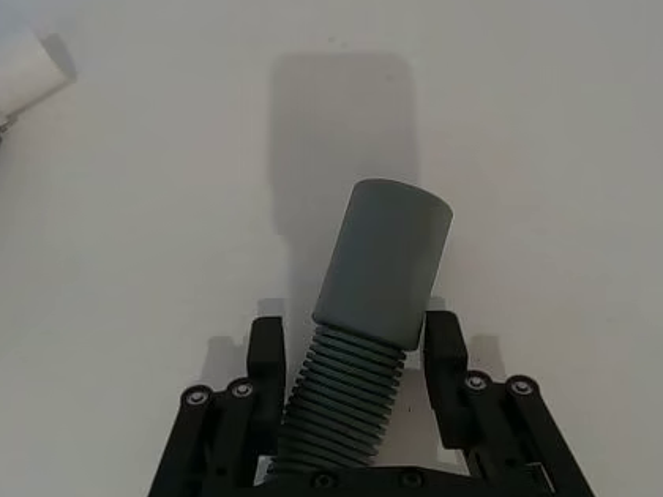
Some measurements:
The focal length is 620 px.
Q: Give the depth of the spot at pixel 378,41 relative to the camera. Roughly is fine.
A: 20 cm
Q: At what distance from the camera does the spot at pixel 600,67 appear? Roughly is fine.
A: 19 cm
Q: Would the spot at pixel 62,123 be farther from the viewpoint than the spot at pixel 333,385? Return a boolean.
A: true
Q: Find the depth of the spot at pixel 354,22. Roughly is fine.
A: 20 cm
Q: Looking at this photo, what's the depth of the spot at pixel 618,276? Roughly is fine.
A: 17 cm
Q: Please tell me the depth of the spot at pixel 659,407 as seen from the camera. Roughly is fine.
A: 16 cm
